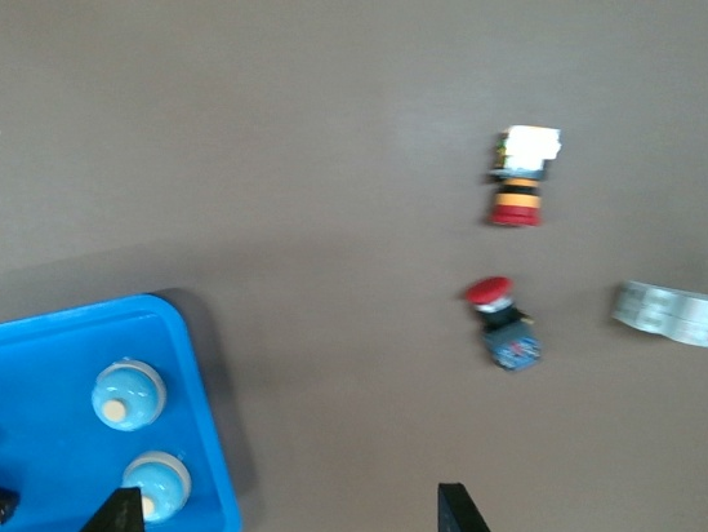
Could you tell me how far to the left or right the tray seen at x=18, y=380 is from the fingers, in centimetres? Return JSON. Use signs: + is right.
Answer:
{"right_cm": -28.1}
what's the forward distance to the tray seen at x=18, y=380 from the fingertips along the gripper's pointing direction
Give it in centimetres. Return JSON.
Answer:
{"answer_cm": 31.4}
